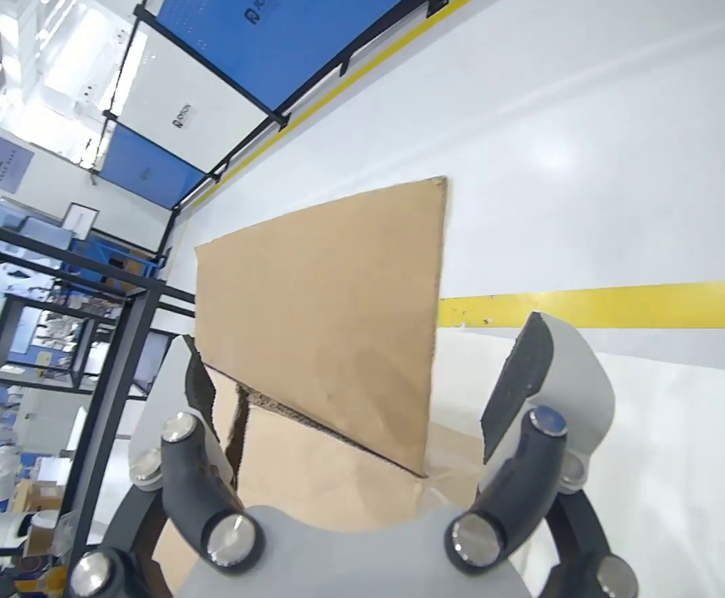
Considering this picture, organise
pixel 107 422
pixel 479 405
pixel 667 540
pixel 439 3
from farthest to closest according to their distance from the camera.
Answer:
pixel 439 3 > pixel 107 422 > pixel 479 405 > pixel 667 540

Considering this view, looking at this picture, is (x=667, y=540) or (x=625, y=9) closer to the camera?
(x=667, y=540)

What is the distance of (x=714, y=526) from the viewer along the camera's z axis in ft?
0.506

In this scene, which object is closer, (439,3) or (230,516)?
(230,516)

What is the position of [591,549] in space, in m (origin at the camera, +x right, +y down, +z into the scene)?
(0.047, 0.052, 0.063)

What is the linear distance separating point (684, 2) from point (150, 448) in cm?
144.4

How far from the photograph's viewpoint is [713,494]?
15.9 centimetres

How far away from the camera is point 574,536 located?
65 millimetres

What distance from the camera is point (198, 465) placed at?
0.071 m

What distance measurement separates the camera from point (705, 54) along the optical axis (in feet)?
2.252

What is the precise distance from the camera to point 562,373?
0.247 feet

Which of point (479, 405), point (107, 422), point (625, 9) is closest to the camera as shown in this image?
point (479, 405)

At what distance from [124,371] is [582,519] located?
839 mm

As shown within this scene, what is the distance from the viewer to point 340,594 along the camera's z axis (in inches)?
2.02

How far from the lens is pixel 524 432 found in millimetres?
68

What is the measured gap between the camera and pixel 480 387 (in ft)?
0.910

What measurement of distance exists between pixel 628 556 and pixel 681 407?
95 mm

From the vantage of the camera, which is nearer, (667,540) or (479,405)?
(667,540)

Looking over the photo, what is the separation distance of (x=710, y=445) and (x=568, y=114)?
1078mm

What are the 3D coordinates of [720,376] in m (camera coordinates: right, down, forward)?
(0.211, 0.046, 0.172)

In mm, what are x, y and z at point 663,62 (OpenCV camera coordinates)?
(796, -627, 762)

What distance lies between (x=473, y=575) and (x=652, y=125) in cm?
109.7

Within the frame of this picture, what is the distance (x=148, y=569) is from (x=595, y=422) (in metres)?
0.101
